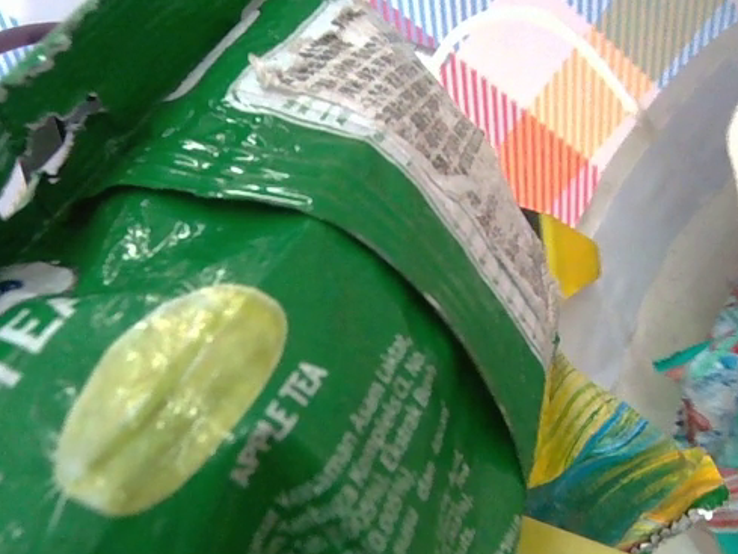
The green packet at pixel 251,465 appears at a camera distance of 4.7 centimetres.
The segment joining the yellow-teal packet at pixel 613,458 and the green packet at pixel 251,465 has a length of 8.5 centimetres.
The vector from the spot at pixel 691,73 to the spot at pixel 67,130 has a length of 25.8 centimetres.
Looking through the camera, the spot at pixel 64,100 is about 6.2 centimetres away.
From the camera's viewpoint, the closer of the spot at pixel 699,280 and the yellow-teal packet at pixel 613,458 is the yellow-teal packet at pixel 613,458.
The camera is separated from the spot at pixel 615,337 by 26.2 centimetres.
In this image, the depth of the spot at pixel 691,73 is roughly 25.0 centimetres.
